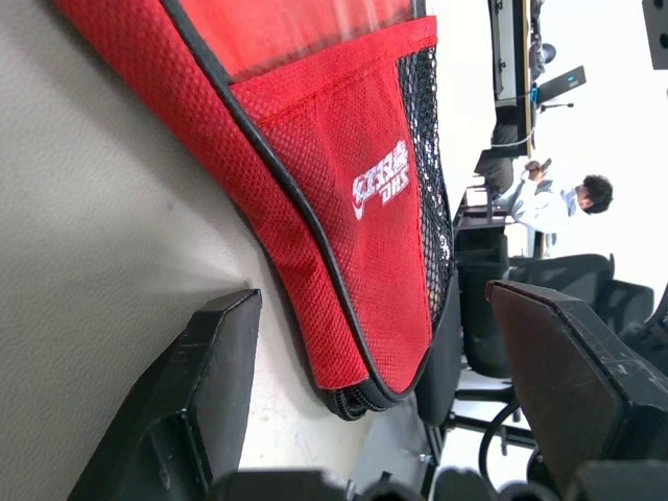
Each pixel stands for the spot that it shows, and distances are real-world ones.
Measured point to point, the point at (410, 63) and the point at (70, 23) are one hundred sixteen millimetres apart.
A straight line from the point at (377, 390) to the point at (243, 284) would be fifty-nine millimetres long.
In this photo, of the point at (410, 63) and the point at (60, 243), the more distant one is the point at (410, 63).
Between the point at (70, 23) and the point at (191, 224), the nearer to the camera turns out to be the point at (70, 23).
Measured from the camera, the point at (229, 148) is seventy-three millimetres away.
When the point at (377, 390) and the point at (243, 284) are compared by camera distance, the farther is the point at (377, 390).
